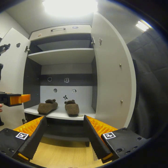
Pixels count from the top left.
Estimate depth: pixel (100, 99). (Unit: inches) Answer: 12.8
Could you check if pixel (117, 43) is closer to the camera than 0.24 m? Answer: Yes.
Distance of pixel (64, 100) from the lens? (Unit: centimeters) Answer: 63.7
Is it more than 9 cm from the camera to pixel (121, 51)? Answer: Yes.
